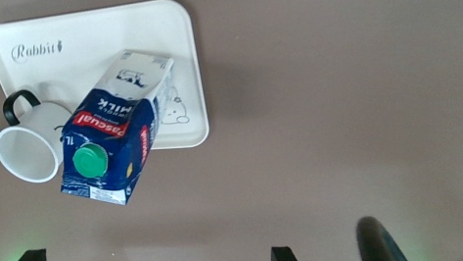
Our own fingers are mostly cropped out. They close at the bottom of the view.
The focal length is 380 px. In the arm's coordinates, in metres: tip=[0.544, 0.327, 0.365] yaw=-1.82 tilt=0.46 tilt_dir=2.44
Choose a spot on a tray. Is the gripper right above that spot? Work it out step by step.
Tray: pixel (55, 57)
Spot straight below the gripper: (234, 16)
Error right in the picture ≈ -0.254 m
Error up in the picture ≈ -0.070 m
Picture right, in the arm's axes = (cos(yaw), sin(yaw)) = (cos(-1.82), sin(-1.82)) = (-0.247, -0.969)
Picture up, in the arm's axes = (-sin(yaw), cos(yaw)) = (0.969, -0.247)
Move = error right × picture right + error up × picture up = -0.254 × (-0.247, -0.969) + (-0.070) × (0.969, -0.247) = (-0.005, 0.263) m
New position = tip + move = (0.544, 0.327) + (-0.005, 0.263) = (0.539, 0.590) m
Length of the move = √((-0.005)² + 0.263²) = 0.263 m
Lined up (within 0.02 m)? 0.263 ≥ 0.02, so no
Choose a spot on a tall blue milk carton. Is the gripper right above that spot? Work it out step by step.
Tall blue milk carton: pixel (109, 133)
Spot straight below the gripper: (234, 16)
Error right in the picture ≈ -0.099 m
Error up in the picture ≈ -0.065 m
Picture right, in the arm's axes = (cos(yaw), sin(yaw)) = (cos(-1.82), sin(-1.82)) = (-0.247, -0.969)
Picture up, in the arm's axes = (-sin(yaw), cos(yaw)) = (0.969, -0.247)
Move = error right × picture right + error up × picture up = -0.099 × (-0.247, -0.969) + (-0.065) × (0.969, -0.247) = (-0.039, 0.112) m
New position = tip + move = (0.544, 0.327) + (-0.039, 0.112) = (0.505, 0.439) m
Length of the move = √((-0.039)² + 0.112²) = 0.119 m
Lined up (within 0.02 m)? 0.119 ≥ 0.02, so no
